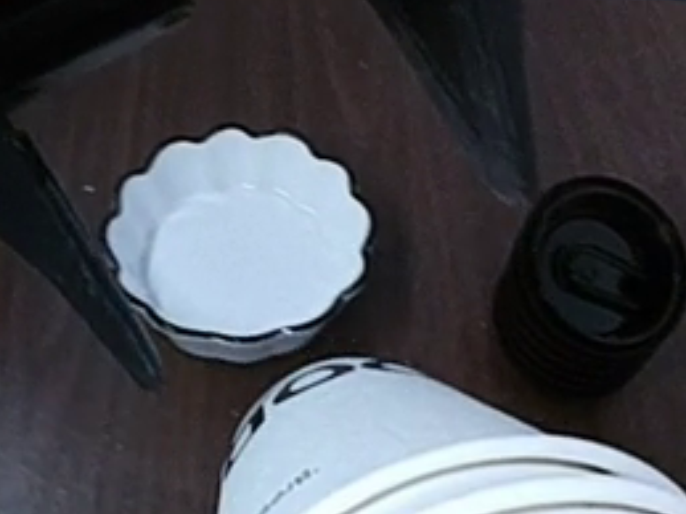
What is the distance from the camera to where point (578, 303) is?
1.414ft

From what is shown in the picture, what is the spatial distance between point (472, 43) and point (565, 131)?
0.413m

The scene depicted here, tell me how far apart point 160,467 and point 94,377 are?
0.063 meters

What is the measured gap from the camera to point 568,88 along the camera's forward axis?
0.605 metres

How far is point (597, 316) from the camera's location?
42.9 cm

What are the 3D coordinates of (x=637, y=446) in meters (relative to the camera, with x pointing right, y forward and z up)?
(0.158, 0.455, -0.096)

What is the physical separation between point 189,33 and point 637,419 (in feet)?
1.269

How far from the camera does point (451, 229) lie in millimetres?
527

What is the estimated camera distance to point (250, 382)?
1.503 ft

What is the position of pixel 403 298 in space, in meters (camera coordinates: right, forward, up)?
(0.034, 0.497, -0.022)

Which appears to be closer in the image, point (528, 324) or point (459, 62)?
point (459, 62)

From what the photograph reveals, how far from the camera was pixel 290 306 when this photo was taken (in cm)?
47.5

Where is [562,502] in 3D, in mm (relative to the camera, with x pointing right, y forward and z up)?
(26, 101, -28)

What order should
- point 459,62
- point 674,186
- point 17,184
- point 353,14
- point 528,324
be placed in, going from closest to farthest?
point 17,184
point 459,62
point 528,324
point 674,186
point 353,14

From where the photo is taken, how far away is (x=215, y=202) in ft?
1.677

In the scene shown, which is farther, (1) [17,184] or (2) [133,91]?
(2) [133,91]

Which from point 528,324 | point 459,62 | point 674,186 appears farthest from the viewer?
point 674,186

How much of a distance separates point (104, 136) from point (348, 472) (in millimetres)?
467

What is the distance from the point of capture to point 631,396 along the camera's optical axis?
18.61 inches

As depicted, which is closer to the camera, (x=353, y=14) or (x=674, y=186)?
(x=674, y=186)

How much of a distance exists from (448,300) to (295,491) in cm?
37.3

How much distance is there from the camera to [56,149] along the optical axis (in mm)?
543

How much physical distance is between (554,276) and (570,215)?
3.2 centimetres
